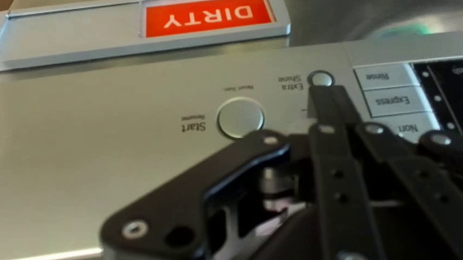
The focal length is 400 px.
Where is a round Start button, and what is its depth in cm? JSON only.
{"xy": [240, 117], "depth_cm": 18.5}
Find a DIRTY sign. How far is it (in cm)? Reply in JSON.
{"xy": [211, 12], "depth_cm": 25.0}
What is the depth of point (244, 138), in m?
0.122
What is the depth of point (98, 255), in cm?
7.8
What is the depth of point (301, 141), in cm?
13.1
